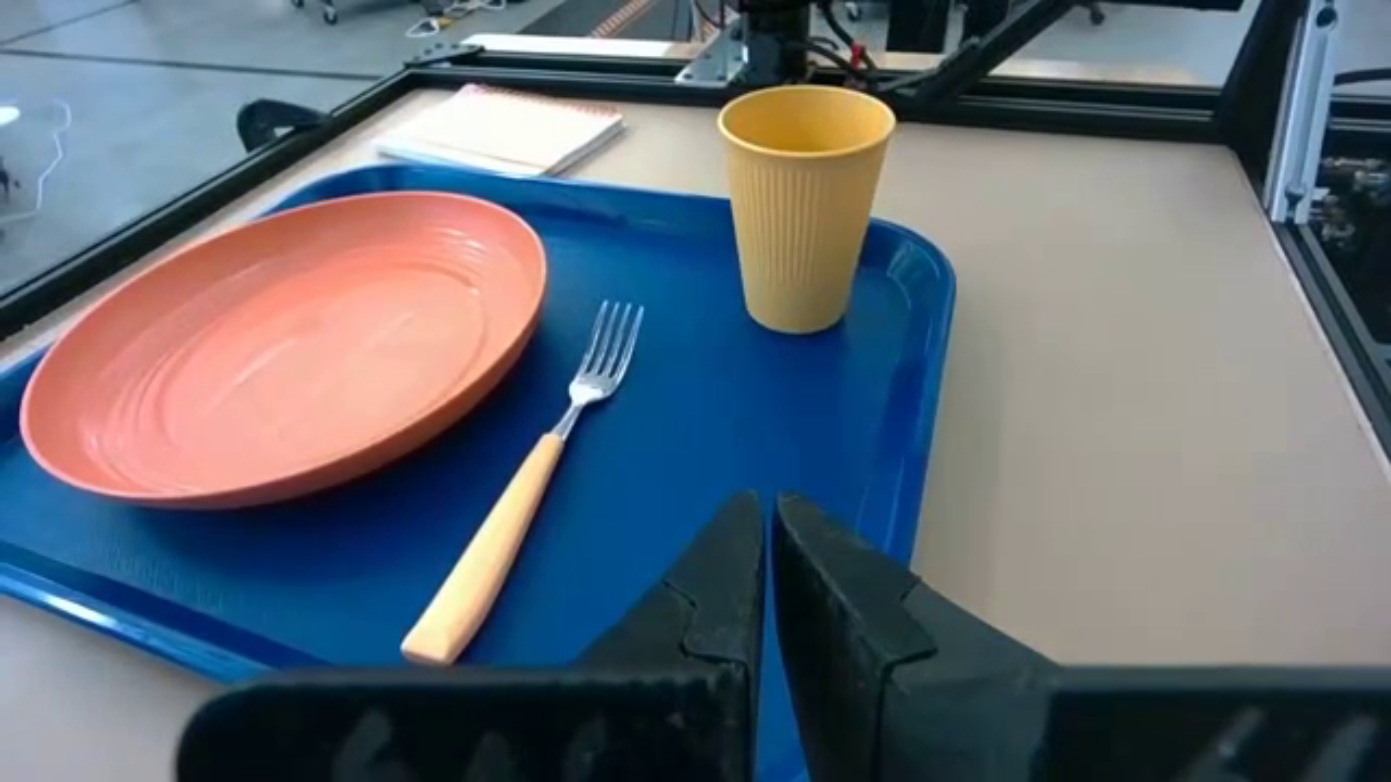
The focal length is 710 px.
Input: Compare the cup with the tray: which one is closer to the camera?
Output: tray
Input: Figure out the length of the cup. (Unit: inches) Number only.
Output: 5.0
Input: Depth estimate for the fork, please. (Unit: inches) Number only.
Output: 10.4
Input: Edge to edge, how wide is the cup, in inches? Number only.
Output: 2.7
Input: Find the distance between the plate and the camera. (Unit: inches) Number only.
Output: 15.9
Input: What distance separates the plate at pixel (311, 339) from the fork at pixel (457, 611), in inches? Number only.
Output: 8.9
